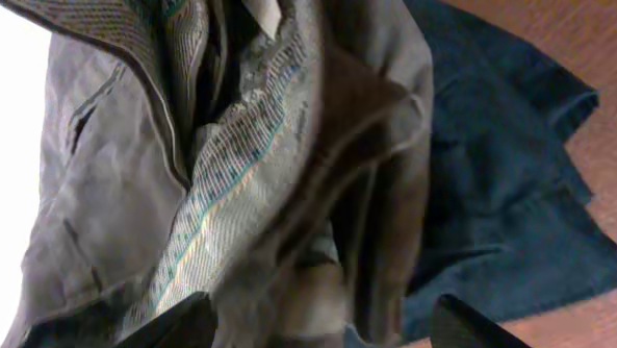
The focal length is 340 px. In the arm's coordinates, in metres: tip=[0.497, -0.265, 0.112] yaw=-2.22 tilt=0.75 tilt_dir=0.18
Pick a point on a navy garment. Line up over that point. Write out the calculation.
Navy garment: pixel (519, 254)
Going straight down, the gripper lands at: (396, 276)
Gap right in the picture ~ 0.041 m
Gap up in the picture ~ 0.007 m
Picture right, in the arm's axes = (cos(yaw), sin(yaw)) = (cos(-2.22), sin(-2.22)) = (-0.605, -0.797)
Picture up, in the arm's axes = (-sin(yaw), cos(yaw)) = (0.797, -0.605)
Move = gap right * picture right + gap up * picture up = 0.041 * (-0.605, -0.797) + 0.007 * (0.797, -0.605) = (-0.019, -0.037) m
New position = tip + move = (0.497, -0.265) + (-0.019, -0.037) = (0.478, -0.302) m
Length of the move = sqrt((-0.019)**2 + (-0.037)**2) = 0.042 m
Lined up before moving (within 0.02 m)? 0.042 >= 0.02, so no
